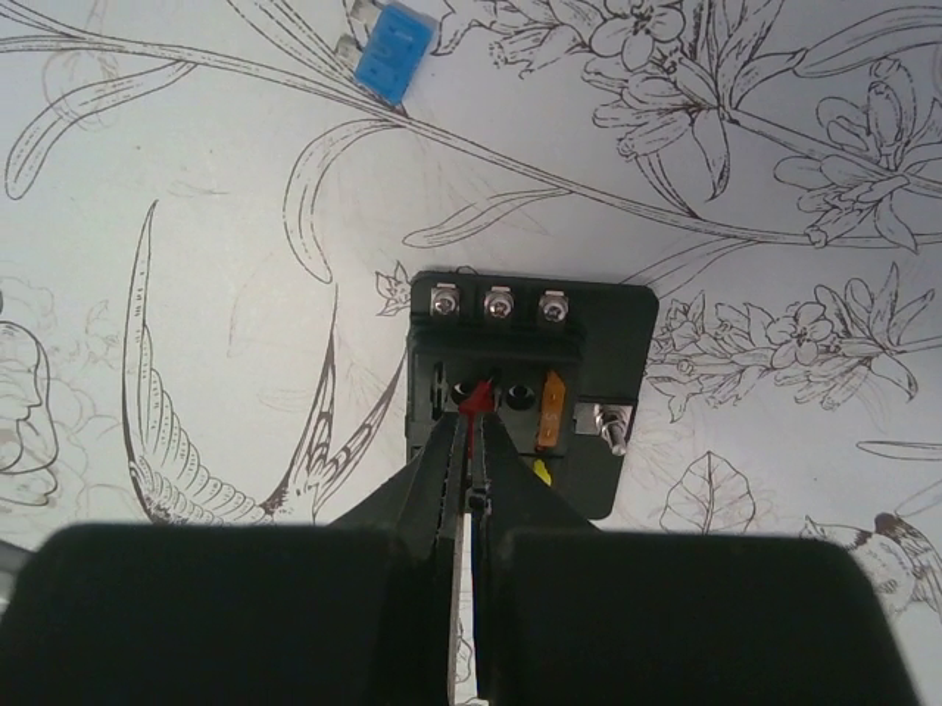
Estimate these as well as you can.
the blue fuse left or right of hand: left
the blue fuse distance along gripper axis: 0.063 m
